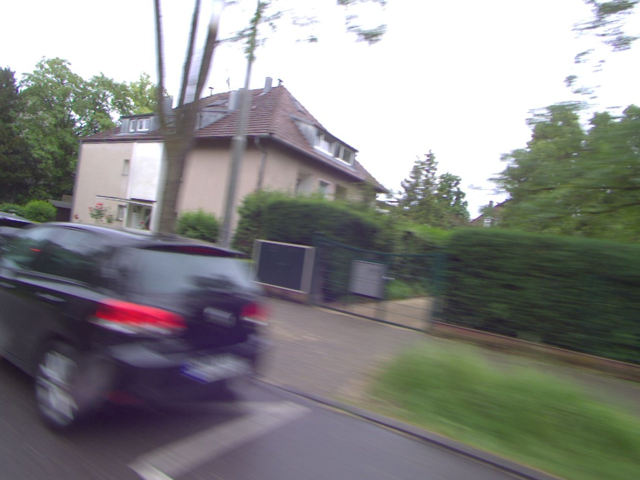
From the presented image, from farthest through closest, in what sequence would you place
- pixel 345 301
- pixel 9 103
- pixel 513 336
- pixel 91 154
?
pixel 9 103 → pixel 91 154 → pixel 345 301 → pixel 513 336

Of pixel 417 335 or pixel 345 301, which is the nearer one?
pixel 417 335

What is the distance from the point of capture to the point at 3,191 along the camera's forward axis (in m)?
32.0

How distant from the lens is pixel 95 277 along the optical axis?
2.85 meters

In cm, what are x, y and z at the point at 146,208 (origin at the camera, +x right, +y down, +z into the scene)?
(-987, -174, 2249)

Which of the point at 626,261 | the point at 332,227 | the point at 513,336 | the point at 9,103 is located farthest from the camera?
the point at 9,103

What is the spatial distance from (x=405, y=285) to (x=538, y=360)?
734 centimetres

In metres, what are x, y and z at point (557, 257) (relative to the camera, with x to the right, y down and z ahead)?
(4.18, 0.29, 6.96)

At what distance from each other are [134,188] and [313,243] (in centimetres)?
1682

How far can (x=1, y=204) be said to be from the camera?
32.2m

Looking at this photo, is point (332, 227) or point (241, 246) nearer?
point (332, 227)

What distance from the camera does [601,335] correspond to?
6.65 meters

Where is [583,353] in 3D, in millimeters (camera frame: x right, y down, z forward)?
(4447, 1846, 6627)

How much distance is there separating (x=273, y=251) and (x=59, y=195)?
36.0m

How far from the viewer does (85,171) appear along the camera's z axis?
26003 mm

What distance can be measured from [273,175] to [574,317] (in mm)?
14251

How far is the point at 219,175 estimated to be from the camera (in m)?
19.9

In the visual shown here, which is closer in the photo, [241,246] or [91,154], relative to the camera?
[241,246]

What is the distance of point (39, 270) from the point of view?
339 cm

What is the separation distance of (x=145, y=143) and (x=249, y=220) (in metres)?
9.96

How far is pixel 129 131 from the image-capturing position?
82.4 feet

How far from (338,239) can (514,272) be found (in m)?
4.11

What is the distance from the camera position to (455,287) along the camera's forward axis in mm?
7794
